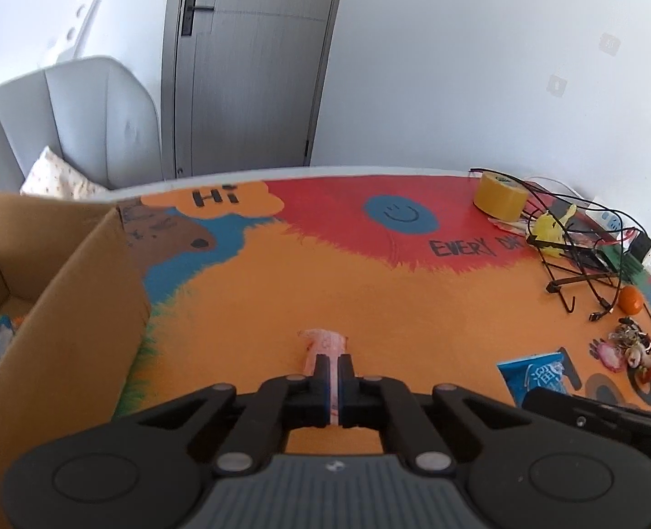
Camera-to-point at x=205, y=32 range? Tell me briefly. Around 1.28 m.
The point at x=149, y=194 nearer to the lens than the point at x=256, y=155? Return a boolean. true
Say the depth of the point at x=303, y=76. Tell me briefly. Estimated at 1.65 m.
